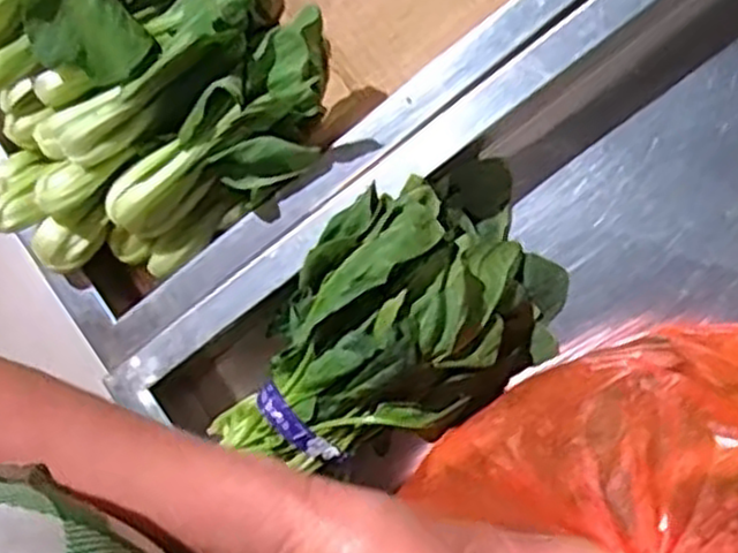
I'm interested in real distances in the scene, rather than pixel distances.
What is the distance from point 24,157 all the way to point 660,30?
1.435ft

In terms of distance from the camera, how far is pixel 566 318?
22.21 inches

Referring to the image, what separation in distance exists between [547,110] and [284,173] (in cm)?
18.6

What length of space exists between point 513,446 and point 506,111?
0.207 metres

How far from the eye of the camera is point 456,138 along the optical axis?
525 mm

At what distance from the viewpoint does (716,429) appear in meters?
0.369

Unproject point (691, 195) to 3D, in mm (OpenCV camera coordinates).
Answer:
(212, -53, 543)

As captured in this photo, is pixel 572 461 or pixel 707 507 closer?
pixel 707 507

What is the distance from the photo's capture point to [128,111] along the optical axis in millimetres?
512

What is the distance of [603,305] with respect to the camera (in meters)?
0.560

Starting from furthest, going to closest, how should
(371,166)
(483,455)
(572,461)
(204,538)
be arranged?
(371,166) → (483,455) → (572,461) → (204,538)

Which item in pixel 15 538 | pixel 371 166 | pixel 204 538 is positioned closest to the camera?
pixel 15 538

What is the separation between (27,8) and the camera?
20.45 inches

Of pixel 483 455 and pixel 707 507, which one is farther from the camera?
pixel 483 455

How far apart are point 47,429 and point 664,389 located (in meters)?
0.276

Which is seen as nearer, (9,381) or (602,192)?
(9,381)

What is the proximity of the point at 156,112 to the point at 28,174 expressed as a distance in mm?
109

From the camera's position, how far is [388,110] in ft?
1.750

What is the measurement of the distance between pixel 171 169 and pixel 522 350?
0.261 m

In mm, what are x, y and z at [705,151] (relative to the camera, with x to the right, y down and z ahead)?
(219, -82, 540)

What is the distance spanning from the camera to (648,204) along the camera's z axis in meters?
0.551

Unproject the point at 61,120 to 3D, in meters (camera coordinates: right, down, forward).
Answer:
(-0.198, -0.101, 0.545)

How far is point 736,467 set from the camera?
0.379 meters
